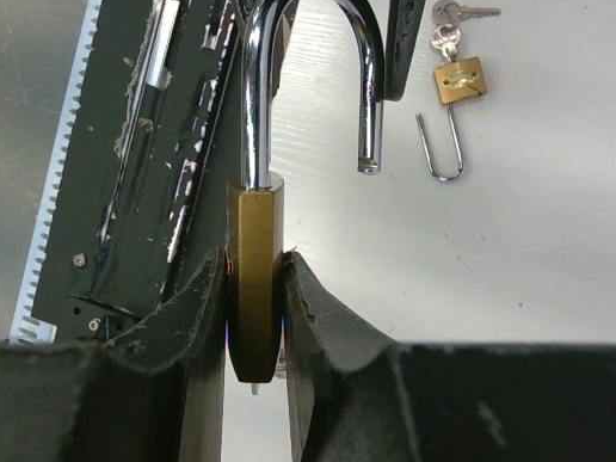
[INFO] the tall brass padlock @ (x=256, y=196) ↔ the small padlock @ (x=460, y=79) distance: 25.4 centimeters.
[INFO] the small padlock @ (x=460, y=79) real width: 2.9 centimeters.
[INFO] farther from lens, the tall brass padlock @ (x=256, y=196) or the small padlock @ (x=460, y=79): The small padlock.
